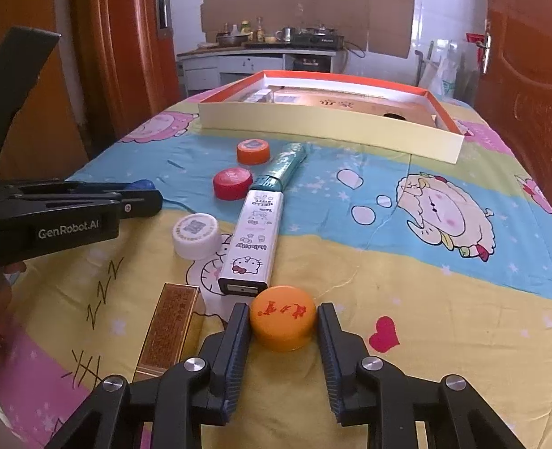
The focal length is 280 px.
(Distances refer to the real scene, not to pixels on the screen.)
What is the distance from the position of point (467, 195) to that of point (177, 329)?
242 millimetres

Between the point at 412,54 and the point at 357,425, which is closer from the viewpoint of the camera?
the point at 357,425

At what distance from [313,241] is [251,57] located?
1886mm

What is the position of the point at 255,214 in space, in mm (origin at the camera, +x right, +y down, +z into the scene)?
(-12, -6, 168)

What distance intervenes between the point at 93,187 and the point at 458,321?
9.72 inches

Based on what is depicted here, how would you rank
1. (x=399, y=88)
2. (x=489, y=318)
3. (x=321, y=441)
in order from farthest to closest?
1. (x=399, y=88)
2. (x=489, y=318)
3. (x=321, y=441)

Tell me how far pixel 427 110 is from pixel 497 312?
35.3cm

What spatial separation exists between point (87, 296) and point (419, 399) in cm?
16.9

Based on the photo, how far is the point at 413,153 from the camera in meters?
0.26

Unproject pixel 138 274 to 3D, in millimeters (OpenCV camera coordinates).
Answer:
(-80, 28, 145)

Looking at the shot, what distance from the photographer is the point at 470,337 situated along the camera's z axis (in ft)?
0.35

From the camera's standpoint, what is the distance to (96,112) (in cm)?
32.8

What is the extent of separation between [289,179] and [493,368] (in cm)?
18.5

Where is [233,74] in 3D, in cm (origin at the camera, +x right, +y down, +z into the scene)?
(-32.9, -114.3, 186.4)

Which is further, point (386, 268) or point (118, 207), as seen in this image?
point (386, 268)

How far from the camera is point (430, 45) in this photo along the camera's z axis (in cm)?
154.8

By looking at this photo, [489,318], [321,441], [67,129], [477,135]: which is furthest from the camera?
[477,135]

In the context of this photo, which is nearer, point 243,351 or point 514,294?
point 243,351

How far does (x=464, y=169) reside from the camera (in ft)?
0.78

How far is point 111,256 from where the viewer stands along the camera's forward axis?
0.16 metres

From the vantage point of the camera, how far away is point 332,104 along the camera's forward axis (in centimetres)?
35.2

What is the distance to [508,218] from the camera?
0.579 feet

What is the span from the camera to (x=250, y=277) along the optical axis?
0.431 ft
